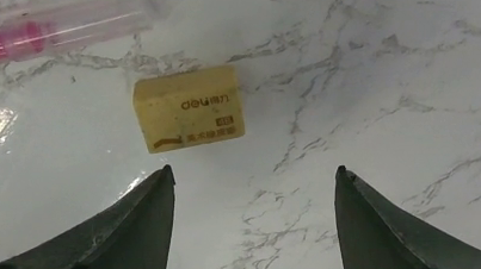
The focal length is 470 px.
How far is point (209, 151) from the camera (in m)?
0.17
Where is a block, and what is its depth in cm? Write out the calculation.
Position in the image: (189, 108)
Opposite edges: (138, 118), (241, 98)
Size in pixels = sqrt((241 - 138)**2 + (118 - 98)**2) = 105 px
True size ~ 3.2 cm
Distance = focal length * true size / size in pixels = 470 * 3.2 / 105 = 14.3 cm
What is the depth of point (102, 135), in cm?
15.9
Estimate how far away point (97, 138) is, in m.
0.16
